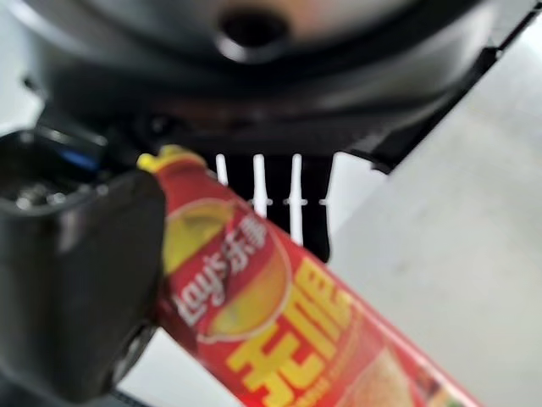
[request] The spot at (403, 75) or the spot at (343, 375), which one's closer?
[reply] spot at (403, 75)
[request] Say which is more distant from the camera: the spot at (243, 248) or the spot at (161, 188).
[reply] spot at (243, 248)
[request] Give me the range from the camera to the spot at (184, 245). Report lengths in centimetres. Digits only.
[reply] 7.7
